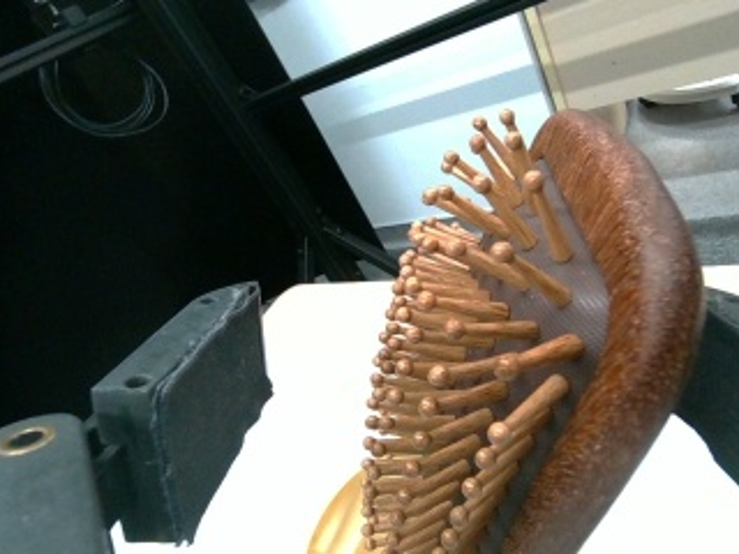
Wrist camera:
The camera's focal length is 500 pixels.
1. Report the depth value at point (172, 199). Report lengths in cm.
139.3 centimeters
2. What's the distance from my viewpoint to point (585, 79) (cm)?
118.3 centimeters
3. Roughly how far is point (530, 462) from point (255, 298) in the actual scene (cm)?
5.7 centimeters
